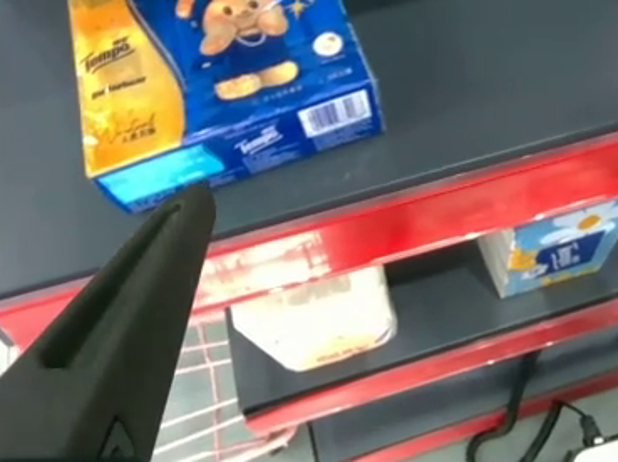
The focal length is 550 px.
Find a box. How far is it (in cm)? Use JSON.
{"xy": [226, 81], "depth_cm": 29.5}
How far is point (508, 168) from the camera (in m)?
0.320
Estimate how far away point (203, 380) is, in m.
1.167
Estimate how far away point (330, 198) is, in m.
0.318
